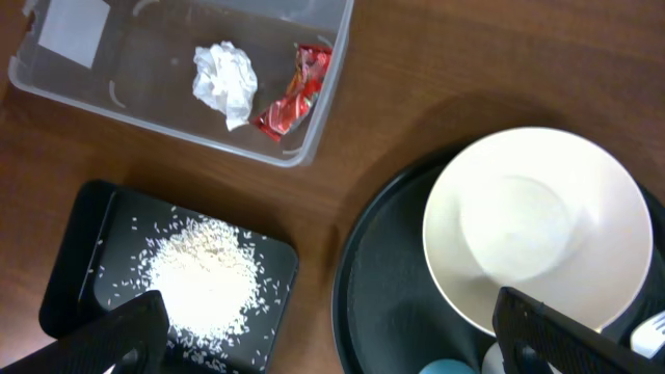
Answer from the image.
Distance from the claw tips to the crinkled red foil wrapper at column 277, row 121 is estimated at 30.1 cm.
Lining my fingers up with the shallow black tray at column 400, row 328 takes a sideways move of 7.4 cm right.
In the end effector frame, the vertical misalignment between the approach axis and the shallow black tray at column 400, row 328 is 22.9 cm down.
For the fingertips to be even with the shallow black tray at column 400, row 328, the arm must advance 19.4 cm.
